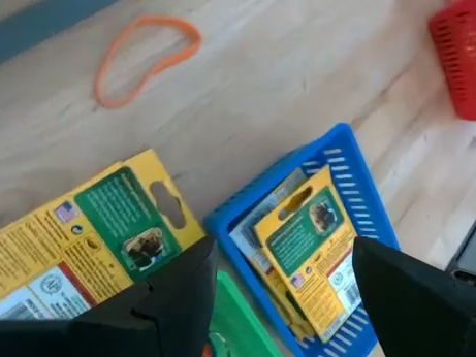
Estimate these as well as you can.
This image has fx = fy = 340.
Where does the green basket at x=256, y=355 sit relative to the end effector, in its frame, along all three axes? My fingers reach the green basket at x=256, y=355 once I move 10 mm left, 114 mm down and 65 mm forward.
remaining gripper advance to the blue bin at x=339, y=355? Measured along the approach axis, the fingertips are short of the blue bin at x=339, y=355 by 88 mm.
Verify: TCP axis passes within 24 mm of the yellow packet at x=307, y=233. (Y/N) N.
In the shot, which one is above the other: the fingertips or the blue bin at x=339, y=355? The fingertips appear above the blue bin at x=339, y=355 in the shot.
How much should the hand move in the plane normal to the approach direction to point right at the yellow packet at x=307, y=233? To line the gripper up with the yellow packet at x=307, y=233 in its own frame, it should move 25 mm right and 51 mm down.
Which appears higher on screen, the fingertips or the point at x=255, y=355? The fingertips are higher in the 2D image.
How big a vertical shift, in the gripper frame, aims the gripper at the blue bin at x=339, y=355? In the end effector frame, the vertical misalignment between the approach axis and the blue bin at x=339, y=355 is 138 mm down.
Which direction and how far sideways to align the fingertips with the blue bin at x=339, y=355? Taken left-right from the claw, the blue bin at x=339, y=355 is located 50 mm right.
